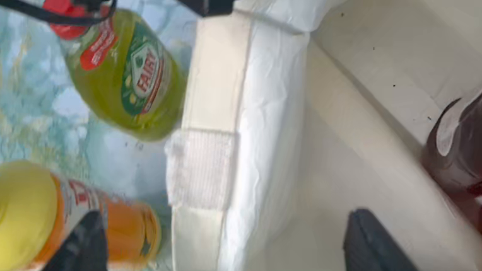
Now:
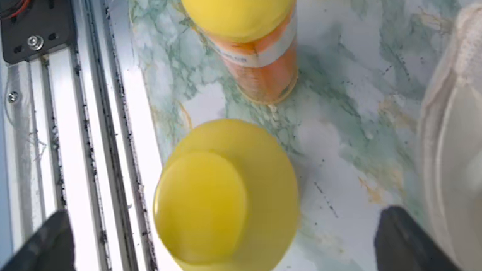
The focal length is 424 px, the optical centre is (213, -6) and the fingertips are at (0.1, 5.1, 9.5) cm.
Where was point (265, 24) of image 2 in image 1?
[33, 242]
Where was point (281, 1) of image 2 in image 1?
[38, 217]
